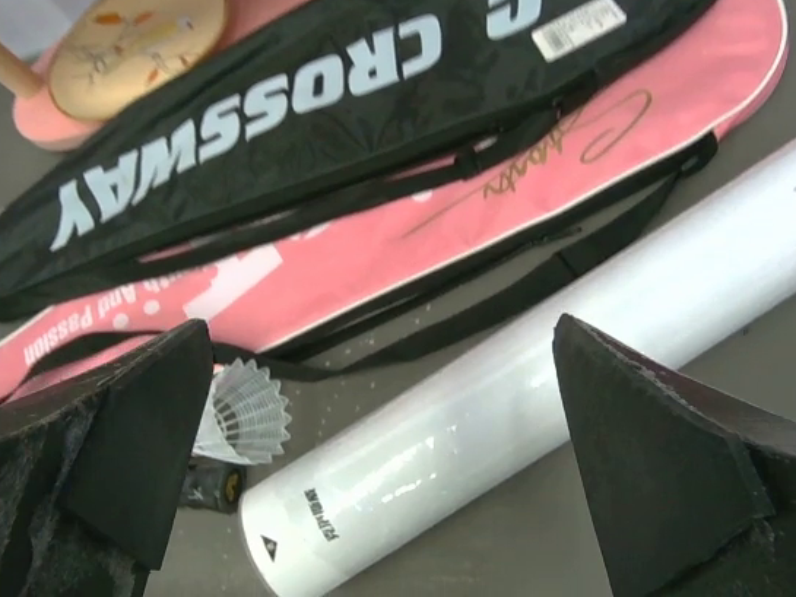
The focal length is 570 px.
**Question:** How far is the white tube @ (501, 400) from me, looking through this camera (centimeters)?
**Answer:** 27.7 cm

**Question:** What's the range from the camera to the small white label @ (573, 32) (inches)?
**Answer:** 16.2 in

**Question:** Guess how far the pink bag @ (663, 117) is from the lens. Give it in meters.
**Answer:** 0.369 m

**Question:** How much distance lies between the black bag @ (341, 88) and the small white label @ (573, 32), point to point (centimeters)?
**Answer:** 18.0 cm

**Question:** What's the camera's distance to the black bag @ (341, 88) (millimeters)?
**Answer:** 457 mm

